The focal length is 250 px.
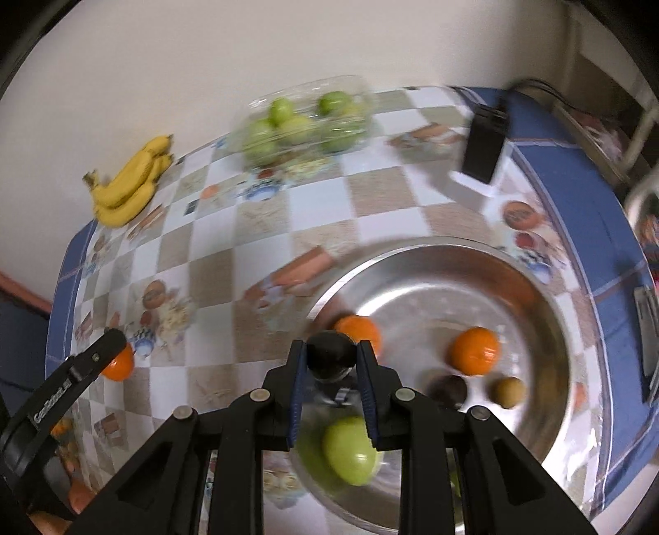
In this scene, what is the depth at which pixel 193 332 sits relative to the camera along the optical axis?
0.238 m

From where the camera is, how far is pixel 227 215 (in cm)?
28.1

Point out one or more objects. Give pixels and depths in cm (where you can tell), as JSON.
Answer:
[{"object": "dark round fruit", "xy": [331, 349], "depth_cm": 12.1}, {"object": "black box", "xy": [484, 141], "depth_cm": 15.3}, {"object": "green apple", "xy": [350, 450], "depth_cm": 14.0}, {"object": "steel bowl", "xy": [548, 313]}]

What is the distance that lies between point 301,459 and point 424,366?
0.383 ft

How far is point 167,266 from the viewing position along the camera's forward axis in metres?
0.280

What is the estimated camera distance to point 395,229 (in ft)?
0.751

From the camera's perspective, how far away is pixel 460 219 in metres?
0.219

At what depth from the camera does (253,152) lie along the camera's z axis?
0.891ft

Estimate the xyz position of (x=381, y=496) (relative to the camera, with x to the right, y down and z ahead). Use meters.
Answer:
(0.041, 0.167, 0.143)

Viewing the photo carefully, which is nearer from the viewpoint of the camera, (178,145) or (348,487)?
(348,487)

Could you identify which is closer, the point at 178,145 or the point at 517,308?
the point at 517,308

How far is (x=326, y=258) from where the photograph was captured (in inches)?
9.16

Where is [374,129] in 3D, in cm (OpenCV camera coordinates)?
(6.1, -20.4, 28.6)

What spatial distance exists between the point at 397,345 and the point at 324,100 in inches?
12.63

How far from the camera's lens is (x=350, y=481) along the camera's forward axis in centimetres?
13.9

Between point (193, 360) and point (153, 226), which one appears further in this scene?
point (153, 226)

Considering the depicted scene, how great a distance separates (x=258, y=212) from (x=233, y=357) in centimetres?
15.8

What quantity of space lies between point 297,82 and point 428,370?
0.426 metres
